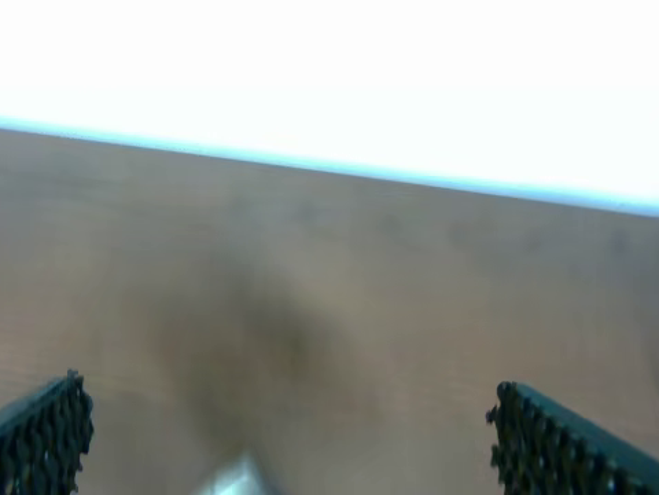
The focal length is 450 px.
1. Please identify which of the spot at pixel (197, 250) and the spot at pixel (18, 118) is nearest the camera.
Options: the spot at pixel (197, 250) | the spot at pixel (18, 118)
the spot at pixel (197, 250)
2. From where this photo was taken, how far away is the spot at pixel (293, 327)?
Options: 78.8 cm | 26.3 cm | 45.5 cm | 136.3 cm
45.5 cm
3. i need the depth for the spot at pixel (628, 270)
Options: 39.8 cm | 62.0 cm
62.0 cm
